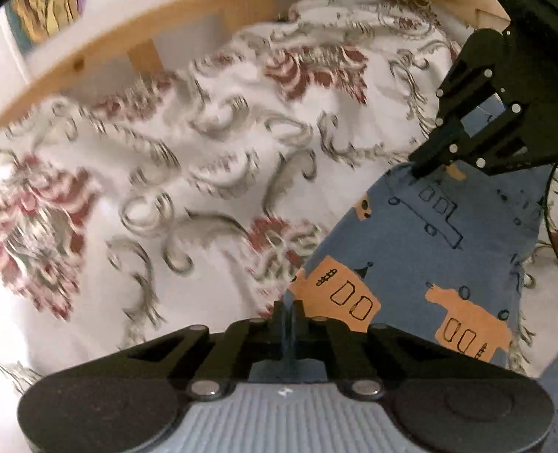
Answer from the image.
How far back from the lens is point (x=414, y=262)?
170 mm
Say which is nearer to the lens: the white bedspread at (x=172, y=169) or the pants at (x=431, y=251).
The pants
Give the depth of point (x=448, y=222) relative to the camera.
185 mm
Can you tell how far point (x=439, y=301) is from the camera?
152 mm
